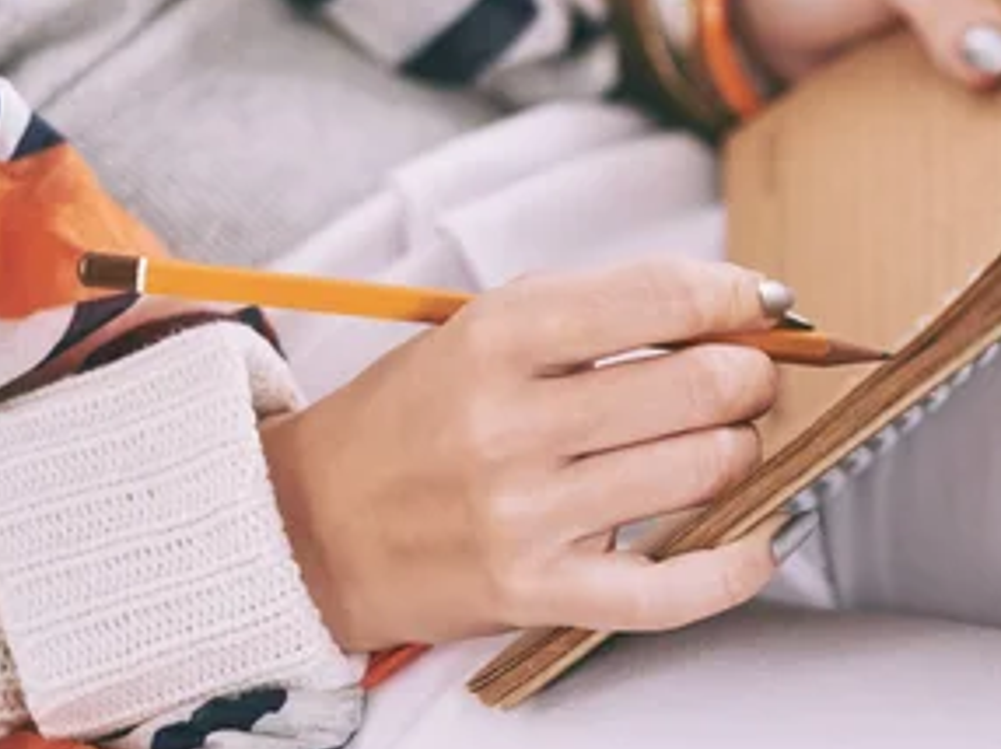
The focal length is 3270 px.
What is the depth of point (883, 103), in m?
0.808
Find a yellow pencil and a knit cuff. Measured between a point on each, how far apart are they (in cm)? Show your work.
Yellow pencil: at (400, 302), depth ≈ 68.1 cm
Knit cuff: at (141, 537), depth ≈ 68.9 cm
Offset in the image plane ≈ 7.4 cm
Depth offset = 68.9 − 68.1 = 0.8 cm
Total distance = √(offset in the image plane² + depth offset²) = √(7.4² + 0.8²) = 7.4 cm
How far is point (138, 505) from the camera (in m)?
0.690
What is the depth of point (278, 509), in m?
0.701
